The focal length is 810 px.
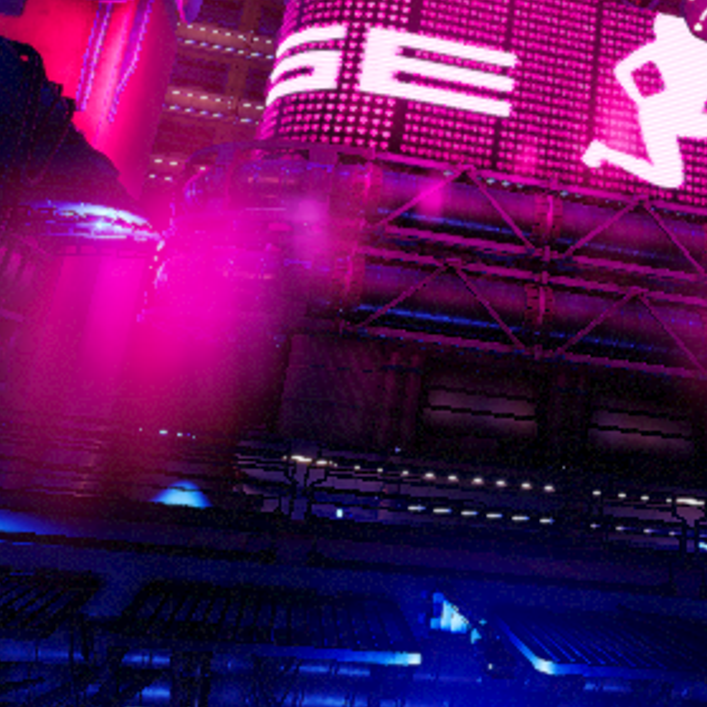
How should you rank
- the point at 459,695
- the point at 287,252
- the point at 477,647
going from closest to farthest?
the point at 477,647 → the point at 459,695 → the point at 287,252

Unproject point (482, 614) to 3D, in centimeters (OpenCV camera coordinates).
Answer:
(170, 312, 1093)

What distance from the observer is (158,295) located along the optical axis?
82.6 ft

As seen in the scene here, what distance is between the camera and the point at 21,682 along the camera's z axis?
1271 centimetres

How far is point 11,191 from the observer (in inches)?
876

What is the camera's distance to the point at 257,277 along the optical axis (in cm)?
2092

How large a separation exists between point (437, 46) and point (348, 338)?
8.85 meters

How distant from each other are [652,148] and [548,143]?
3.33m

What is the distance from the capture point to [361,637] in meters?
11.9

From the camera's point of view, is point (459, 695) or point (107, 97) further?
point (107, 97)

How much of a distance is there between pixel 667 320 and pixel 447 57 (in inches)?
389

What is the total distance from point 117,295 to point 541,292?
1785 cm

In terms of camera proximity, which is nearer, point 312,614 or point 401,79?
point 312,614

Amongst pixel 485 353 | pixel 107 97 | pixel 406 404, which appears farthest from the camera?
pixel 107 97

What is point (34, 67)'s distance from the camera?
12362 mm

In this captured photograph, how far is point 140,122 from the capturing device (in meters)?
37.0

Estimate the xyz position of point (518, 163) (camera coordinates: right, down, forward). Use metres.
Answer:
(4.79, -5.54, 22.65)

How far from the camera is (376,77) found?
74.2 ft

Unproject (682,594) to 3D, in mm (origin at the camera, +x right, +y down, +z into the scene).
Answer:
(4516, 3170, 11373)

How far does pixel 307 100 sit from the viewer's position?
23.2 m

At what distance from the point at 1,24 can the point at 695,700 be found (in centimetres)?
3131

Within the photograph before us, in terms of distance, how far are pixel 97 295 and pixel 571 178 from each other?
1867cm
